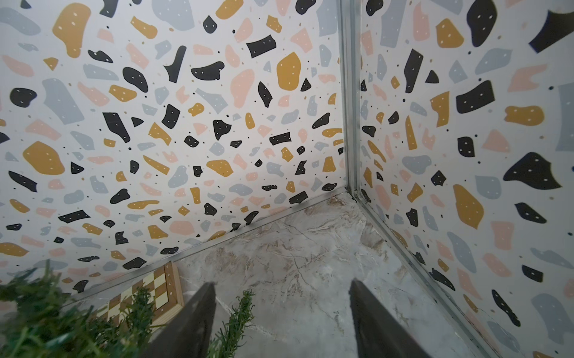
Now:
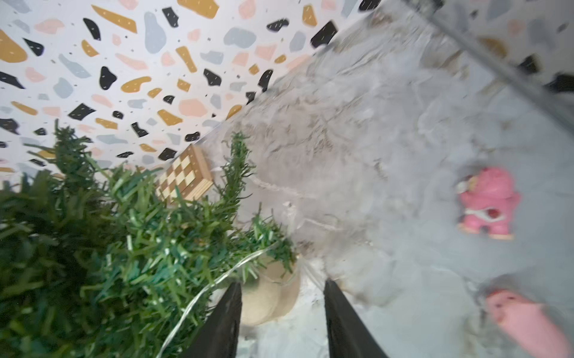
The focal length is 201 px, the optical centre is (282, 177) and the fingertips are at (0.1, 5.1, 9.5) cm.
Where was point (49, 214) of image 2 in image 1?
out of view
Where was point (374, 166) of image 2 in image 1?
[334, 317]
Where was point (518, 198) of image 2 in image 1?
out of view
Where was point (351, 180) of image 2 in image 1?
[317, 328]
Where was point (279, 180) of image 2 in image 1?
[255, 317]
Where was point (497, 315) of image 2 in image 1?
out of view
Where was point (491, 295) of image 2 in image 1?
out of view
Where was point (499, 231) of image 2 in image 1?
out of view
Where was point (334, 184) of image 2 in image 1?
[303, 330]
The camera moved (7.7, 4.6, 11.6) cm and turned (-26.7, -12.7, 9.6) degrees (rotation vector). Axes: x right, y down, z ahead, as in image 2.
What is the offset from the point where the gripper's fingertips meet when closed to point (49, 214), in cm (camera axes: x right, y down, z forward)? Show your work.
Same point in image 1: out of view, so can't triangulate
Estimated depth: about 11.0 cm
Right of the camera = (x - centre x) * depth / focal length = (49 - 282) * 11.0 / 201 = -12.8 cm
Down from the camera = (y - centre y) * depth / focal length = (214 - 177) * 11.0 / 201 = 2.0 cm
From the fingertips = (right, down, depth) - fingertips = (-12.8, 2.0, 11.0) - (0.1, 5.1, 9.5) = (-12.9, -3.1, 1.5) cm
If I closed now, would that point be between the fingertips? no
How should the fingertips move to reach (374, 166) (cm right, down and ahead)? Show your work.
Same point in image 1: (334, 317)
Lens distortion: small, but non-square pixels can throw off triangulation
Estimated depth: about 28.2 cm
Right of the camera = (x - centre x) * depth / focal length = (374 - 282) * 28.2 / 201 = 12.9 cm
Down from the camera = (y - centre y) * depth / focal length = (166 - 177) * 28.2 / 201 = -1.5 cm
From the fingertips = (right, down, depth) - fingertips = (12.9, -1.5, 28.2) - (0.1, 5.1, 9.5) = (12.8, -6.6, 18.7) cm
If I closed now, would that point be between the fingertips? no
